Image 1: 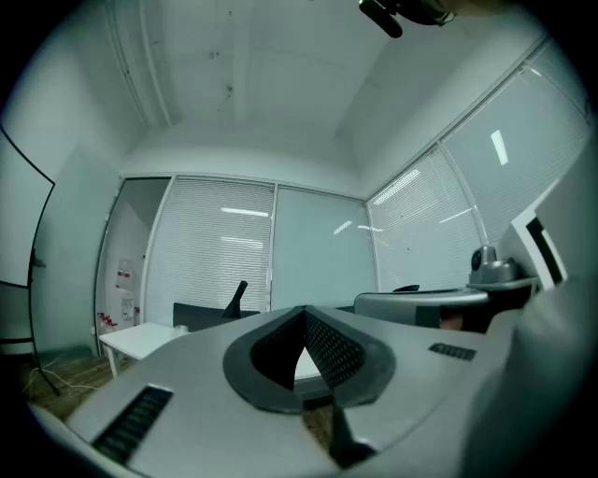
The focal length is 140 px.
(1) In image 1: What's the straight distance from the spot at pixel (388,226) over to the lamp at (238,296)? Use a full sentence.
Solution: Measured point to point, the spot at pixel (388,226) and the lamp at (238,296) are 1.62 meters apart.
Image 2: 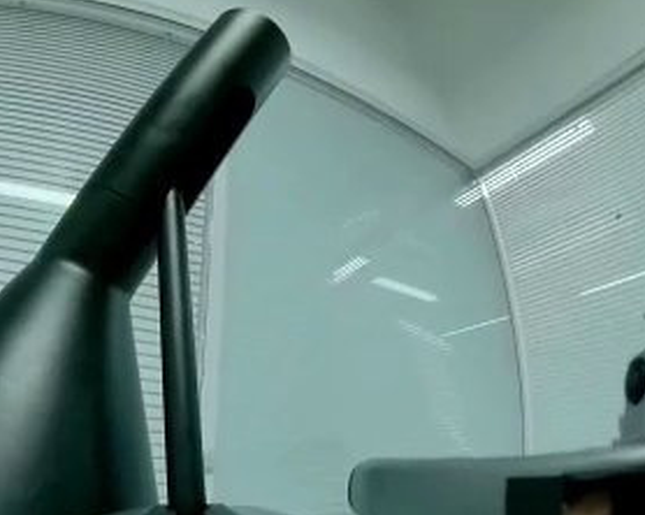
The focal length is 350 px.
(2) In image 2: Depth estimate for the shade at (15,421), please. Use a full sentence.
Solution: The shade at (15,421) sits 0.07 meters from the camera.
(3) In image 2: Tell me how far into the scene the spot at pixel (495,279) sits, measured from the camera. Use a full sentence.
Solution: Judging by eye, the spot at pixel (495,279) is 1.49 meters from the camera.
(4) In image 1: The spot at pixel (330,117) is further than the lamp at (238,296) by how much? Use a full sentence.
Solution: The depth gap between the lamp at (238,296) and the farther spot at pixel (330,117) is 1.06 meters.
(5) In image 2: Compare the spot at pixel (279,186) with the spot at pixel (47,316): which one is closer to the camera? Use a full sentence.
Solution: Comparing the spot at pixel (279,186) with the spot at pixel (47,316), the nearer to the camera is the spot at pixel (47,316).
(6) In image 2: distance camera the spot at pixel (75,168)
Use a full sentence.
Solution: The distance from the camera to the spot at pixel (75,168) comes out to 0.59 meters.
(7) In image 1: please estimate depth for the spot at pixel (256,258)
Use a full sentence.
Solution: The camera is separated from the spot at pixel (256,258) by 1.30 meters.
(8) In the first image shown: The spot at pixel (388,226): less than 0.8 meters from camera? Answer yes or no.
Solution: no
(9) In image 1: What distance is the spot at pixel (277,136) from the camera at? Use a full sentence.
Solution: The image puts the spot at pixel (277,136) at a depth of 1.78 meters.
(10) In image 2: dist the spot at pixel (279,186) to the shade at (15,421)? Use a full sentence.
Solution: The direct distance between the spot at pixel (279,186) and the shade at (15,421) works out to 0.87 meters.
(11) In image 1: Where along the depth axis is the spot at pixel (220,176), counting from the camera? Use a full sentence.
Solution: The spot at pixel (220,176) sits 1.37 meters from the camera.
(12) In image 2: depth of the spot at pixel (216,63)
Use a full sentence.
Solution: The z-distance from the camera to the spot at pixel (216,63) is 0.15 meters.
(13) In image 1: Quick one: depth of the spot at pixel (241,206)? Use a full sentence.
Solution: The image puts the spot at pixel (241,206) at a depth of 1.39 meters.
